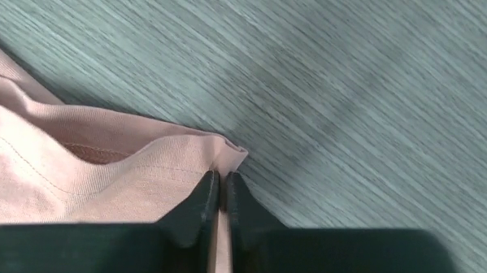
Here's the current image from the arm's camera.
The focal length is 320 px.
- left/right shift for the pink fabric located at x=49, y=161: 79 mm left
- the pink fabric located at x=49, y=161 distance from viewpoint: 144 mm
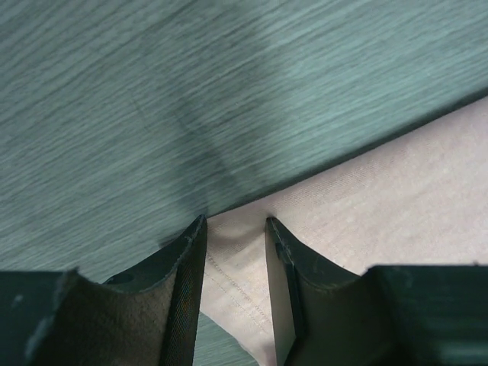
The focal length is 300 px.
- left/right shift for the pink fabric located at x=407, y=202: 83 mm right
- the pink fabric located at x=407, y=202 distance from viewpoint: 146 mm
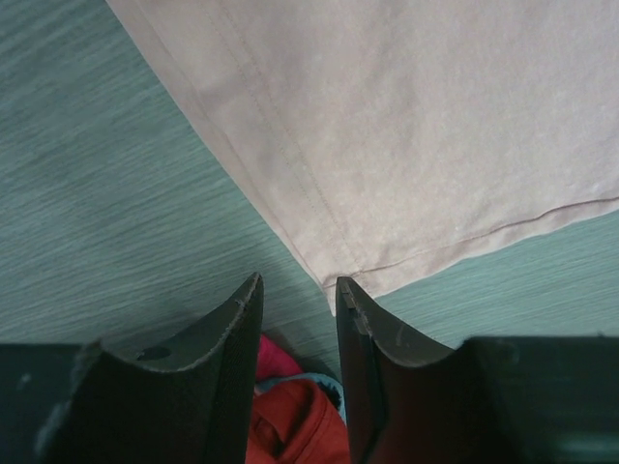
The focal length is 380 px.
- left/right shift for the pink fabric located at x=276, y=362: 19 mm left
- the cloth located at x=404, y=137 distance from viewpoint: 168 mm
